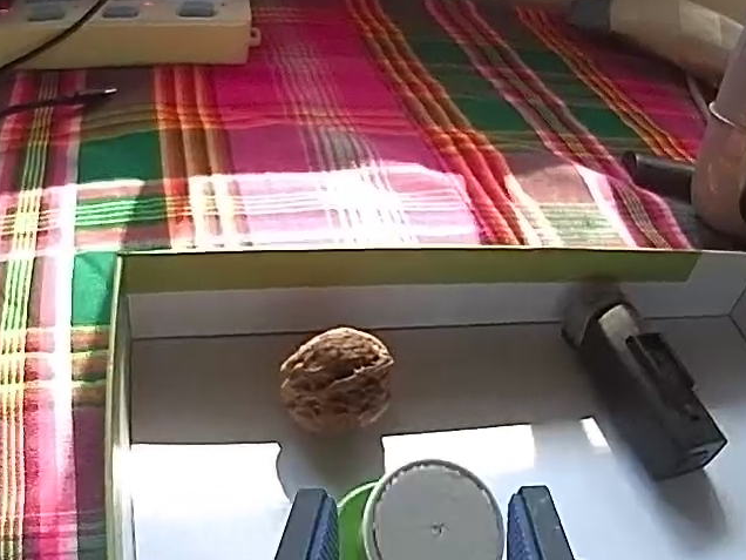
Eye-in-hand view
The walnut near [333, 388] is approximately 3.0 centimeters in width.
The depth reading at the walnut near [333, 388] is 19.3 centimeters.
